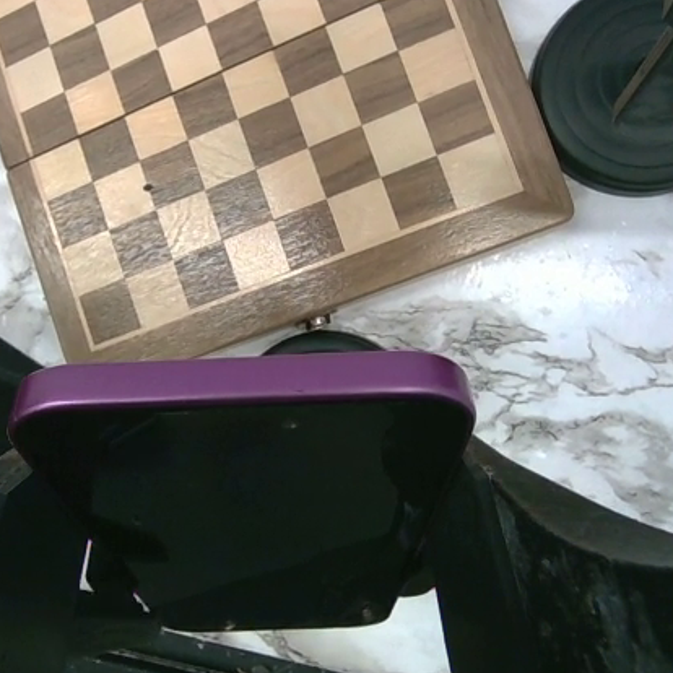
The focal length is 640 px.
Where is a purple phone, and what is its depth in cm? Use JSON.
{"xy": [260, 491], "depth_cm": 11.2}
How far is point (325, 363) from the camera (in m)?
0.095
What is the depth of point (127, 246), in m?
0.364
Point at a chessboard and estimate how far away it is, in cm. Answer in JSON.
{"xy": [251, 137], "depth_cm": 35.0}
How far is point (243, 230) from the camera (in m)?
0.351
